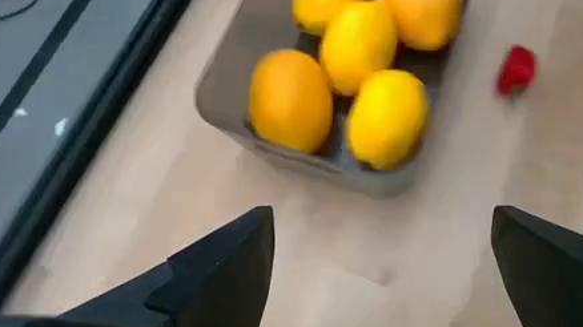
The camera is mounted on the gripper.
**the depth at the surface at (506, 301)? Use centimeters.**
I'd estimate 26.0 cm.

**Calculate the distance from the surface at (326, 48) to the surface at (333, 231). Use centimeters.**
It's about 12.7 cm.

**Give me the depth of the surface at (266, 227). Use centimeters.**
Roughly 9.9 cm.

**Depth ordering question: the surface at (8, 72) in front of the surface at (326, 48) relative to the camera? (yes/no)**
No.

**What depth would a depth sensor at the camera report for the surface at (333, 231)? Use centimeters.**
Estimated at 30.2 cm.

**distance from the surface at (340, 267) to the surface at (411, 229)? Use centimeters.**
I'd say 5.6 cm.

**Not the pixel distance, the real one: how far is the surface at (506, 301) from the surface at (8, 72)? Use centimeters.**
Somewhere around 173.3 cm.

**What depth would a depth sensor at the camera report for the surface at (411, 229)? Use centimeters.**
I'd estimate 28.9 cm.

